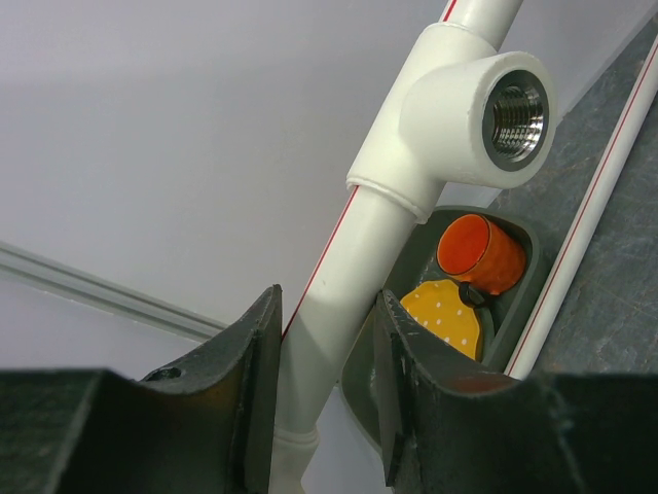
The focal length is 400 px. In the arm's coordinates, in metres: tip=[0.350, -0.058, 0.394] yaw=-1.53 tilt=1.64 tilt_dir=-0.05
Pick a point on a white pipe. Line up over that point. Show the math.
White pipe: at (524, 357)
Going straight down, the gripper lands at: (330, 300)
Error right in the image ≈ -0.102 m, ignoring height (the point only appears right of the landing spot because of the viewpoint)
Error up in the image ≈ 0.151 m, ignoring height (the point only appears below the landing spot because of the viewpoint)
Image right, in the arm's axes = (cos(yaw), sin(yaw)) = (cos(-1.53), sin(-1.53)) = (0.041, -0.999)
Image up, in the arm's axes = (-sin(yaw), cos(yaw)) = (0.999, 0.041)
Move = error right × image right + error up × image up = -0.102 × (0.041, -0.999) + 0.151 × (0.999, 0.041) = (0.147, 0.108) m
Target = tip + move = (0.350, -0.058) + (0.147, 0.108) = (0.497, 0.050) m
Length of the move = √(0.147² + 0.108²) = 0.182 m
Lined up before the move (within 0.02 m)? 0.182 ≥ 0.02, so no
